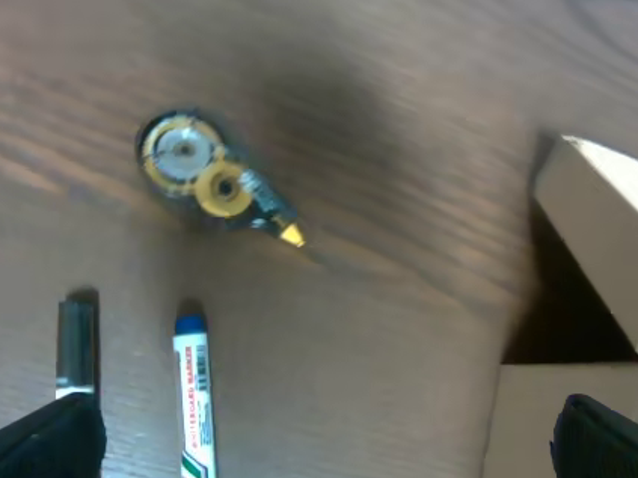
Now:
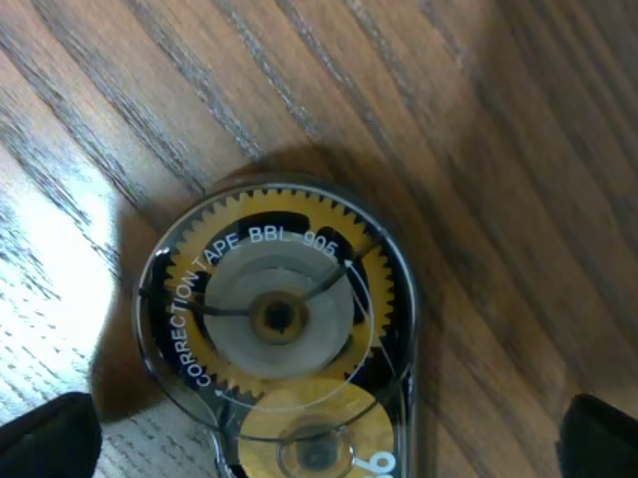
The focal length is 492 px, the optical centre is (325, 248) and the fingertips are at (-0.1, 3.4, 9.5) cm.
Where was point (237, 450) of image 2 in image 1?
[195, 195]
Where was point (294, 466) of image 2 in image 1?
[218, 195]
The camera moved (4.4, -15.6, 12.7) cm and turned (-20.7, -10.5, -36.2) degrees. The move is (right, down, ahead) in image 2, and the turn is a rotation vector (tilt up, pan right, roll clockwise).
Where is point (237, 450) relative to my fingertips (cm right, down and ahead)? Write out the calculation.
Match in image 1: (195, 195)
Lens distortion: small
With the camera's turn undone = (195, 195) rotated by (20.7, 10.5, 36.2) degrees = (393, -34)
Parallax in y = -34 - 450 = -484 px
Pixels from centre = -34 - 248 = -282 px
Depth = (focal length · move down - pixels from centre · move ahead) / parallax = (492 · (-15.6) - (-282) · 12.7) / (-484) = (-7675.2 - (-3581.4)) / (-484) = -4093.8 / (-484) = 8.5 cm
Right of the camera = (x - centre x) · depth / focal length = (237 - 325) · 8.5 / 492 = -1.5 cm
Down from the camera = (y - centre y) · depth / focal length = (450 - 248) · 8.5 / 492 = 3.5 cm
From the fingertips = (right, down, depth) - fingertips = (-1.5, 3.5, 8.5) - (-0.1, 3.4, 9.5) = (-1.4, 0.1, -1.0) cm
If I closed now, would that point be between the fingertips? yes
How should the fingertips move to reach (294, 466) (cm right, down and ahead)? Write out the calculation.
Match in image 1: (218, 195)
Lens distortion: small
With the camera's turn undone = (218, 195) rotated by (20.7, 10.5, 36.2) degrees = (414, -19)
Parallax in y = -19 - 466 = -485 px
Pixels from centre = -19 - 248 = -267 px
Depth = (focal length · move down - pixels from centre · move ahead) / parallax = (492 · (-15.6) - (-267) · 12.7) / (-485) = (-7675.2 - (-3390.9)) / (-485) = -4284.3 / (-485) = 8.8 cm
Right of the camera = (x - centre x) · depth / focal length = (294 - 325) · 8.8 / 492 = -0.6 cm
Down from the camera = (y - centre y) · depth / focal length = (466 - 248) · 8.8 / 492 = 3.9 cm
From the fingertips = (right, down, depth) - fingertips = (-0.6, 3.9, 8.8) - (-0.1, 3.4, 9.5) = (-0.5, 0.5, -0.7) cm
If I closed now, would that point be between the fingertips? yes
